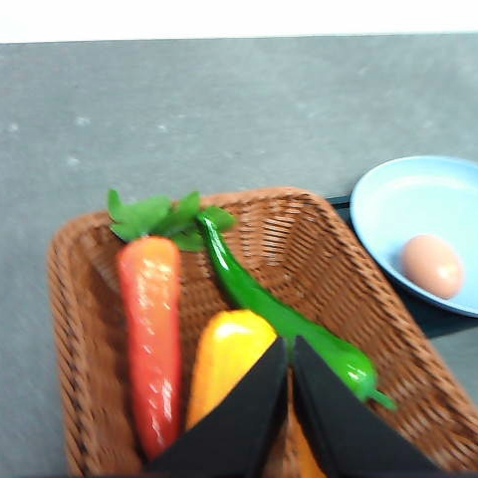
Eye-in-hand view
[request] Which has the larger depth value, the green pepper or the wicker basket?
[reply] The wicker basket
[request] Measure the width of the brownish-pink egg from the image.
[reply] 5.5 centimetres
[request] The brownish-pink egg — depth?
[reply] 36.5 centimetres
